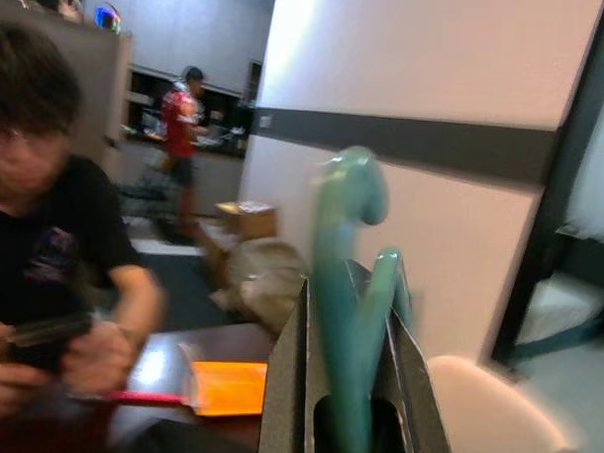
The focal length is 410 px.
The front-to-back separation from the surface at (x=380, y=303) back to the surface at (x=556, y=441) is 17 inches.
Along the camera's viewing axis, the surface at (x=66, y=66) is 25 inches out.
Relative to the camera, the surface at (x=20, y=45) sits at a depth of 23 inches.
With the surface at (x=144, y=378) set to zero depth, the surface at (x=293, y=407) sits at -20 inches.
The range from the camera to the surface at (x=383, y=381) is 3 inches.
